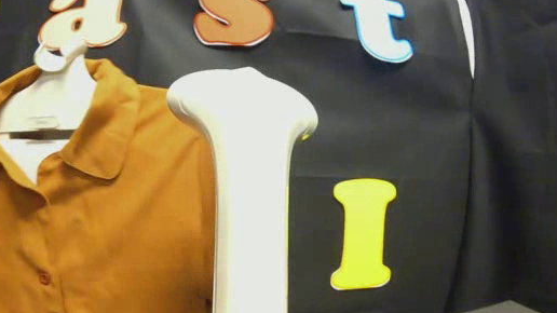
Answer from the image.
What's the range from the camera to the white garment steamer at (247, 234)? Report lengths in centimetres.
12.3 cm

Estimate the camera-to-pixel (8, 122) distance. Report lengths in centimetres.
33.4 cm

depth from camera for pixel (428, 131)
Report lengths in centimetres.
87.1 cm

